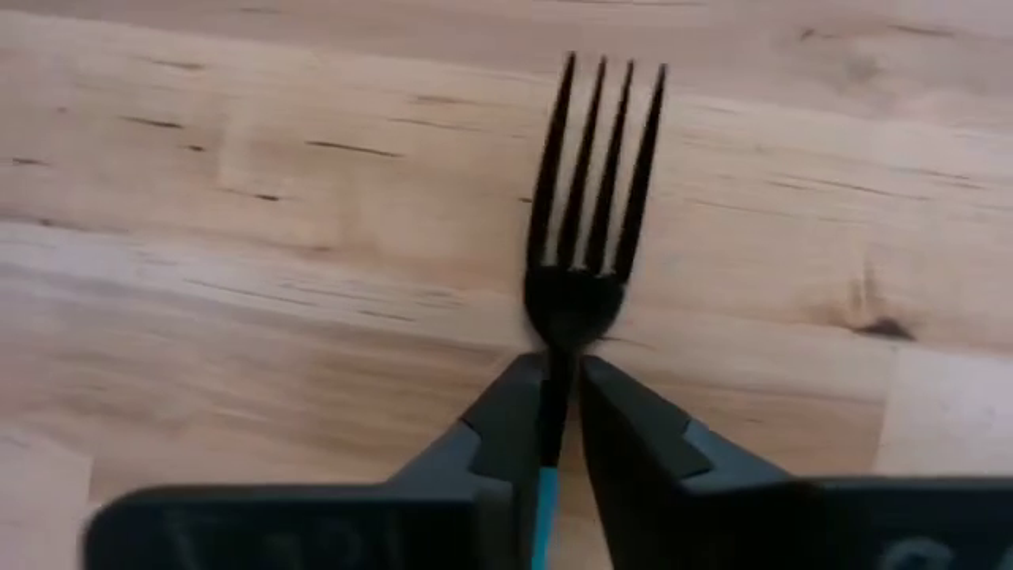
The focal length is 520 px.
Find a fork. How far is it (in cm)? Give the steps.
Location: (575, 287)
Endpoints: (527, 250), (631, 271)
Span in the image = sqrt((631 - 527)^2 + (271 - 250)^2) = 106 px
Real span ≈ 2.1 cm
Distance from the camera = focal length * real span / span in the image = 520 * 2.1 / 106 = 10.3 cm
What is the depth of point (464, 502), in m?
0.034
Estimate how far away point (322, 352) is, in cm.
10.8
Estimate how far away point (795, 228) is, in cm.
10.2
